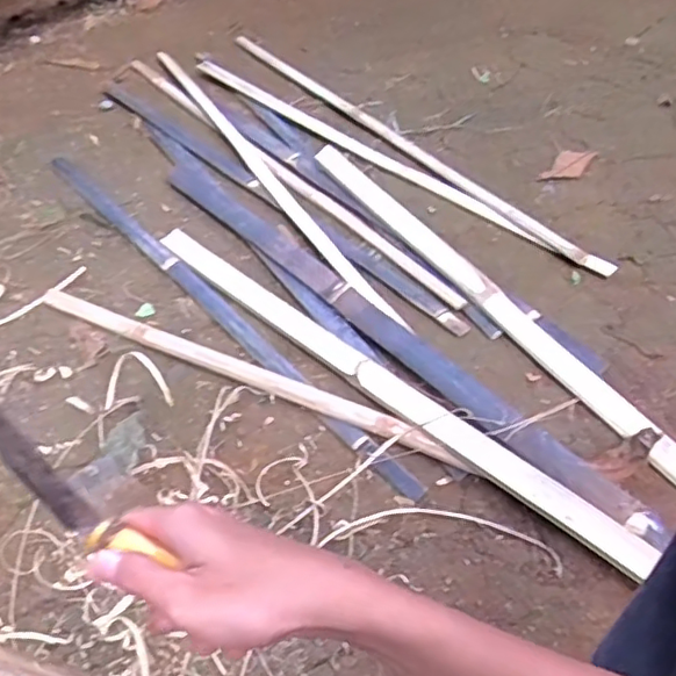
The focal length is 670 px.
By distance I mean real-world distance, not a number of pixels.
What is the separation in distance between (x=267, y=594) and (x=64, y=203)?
3.332ft

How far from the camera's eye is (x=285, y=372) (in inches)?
37.51

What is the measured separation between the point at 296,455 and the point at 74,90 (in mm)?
945

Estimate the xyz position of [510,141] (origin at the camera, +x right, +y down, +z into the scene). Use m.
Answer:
(0.330, -0.377, 1.280)

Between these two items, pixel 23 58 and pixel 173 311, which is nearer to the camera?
pixel 173 311

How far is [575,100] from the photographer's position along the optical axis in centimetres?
133.2

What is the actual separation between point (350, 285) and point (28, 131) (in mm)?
737

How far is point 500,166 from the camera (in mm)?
1226

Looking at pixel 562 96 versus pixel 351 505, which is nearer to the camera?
pixel 351 505

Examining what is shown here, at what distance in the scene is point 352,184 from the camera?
1163 millimetres

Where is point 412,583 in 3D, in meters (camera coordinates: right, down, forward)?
(0.088, 0.287, 0.782)

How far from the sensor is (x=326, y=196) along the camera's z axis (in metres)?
1.16

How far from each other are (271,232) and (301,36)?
0.62m

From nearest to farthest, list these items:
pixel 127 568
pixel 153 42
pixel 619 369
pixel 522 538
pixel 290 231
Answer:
1. pixel 127 568
2. pixel 522 538
3. pixel 619 369
4. pixel 290 231
5. pixel 153 42

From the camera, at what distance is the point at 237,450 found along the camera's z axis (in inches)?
34.77

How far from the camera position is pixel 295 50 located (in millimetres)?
1432

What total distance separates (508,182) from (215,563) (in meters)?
1.02

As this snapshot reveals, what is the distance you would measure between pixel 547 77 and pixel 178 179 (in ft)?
2.58

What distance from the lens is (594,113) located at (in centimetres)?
131.6

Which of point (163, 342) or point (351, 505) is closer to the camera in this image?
point (351, 505)

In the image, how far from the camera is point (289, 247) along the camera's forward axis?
3.450 feet

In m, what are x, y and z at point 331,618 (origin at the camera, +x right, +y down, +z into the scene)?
(-0.003, 0.128, 0.304)

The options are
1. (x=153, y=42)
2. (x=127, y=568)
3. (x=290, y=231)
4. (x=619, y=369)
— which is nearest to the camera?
(x=127, y=568)
